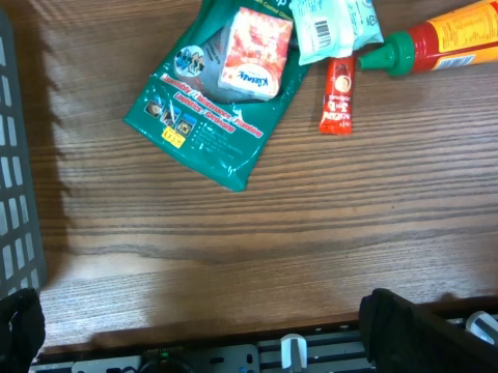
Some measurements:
> In standard pixel coordinates, does the pale green packet at [337, 27] have a smaller x-coordinate than the green package?
no
> From the camera's viewpoint, would 'go right of the green lid' be a good hint for finding the green package?
no
